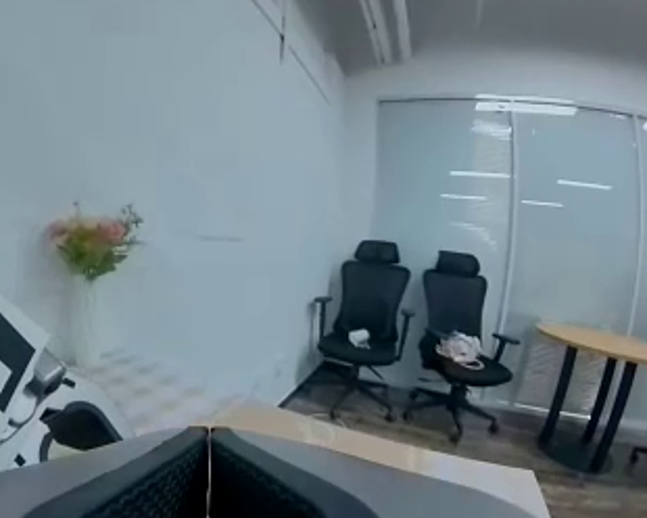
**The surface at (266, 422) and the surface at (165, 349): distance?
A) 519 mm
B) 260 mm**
A)

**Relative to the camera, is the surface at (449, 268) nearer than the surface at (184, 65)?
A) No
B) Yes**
A)

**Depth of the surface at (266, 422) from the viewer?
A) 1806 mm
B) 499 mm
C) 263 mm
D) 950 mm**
B)

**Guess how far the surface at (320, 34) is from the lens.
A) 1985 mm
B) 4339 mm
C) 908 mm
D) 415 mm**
A)

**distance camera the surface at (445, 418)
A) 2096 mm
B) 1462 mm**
A)

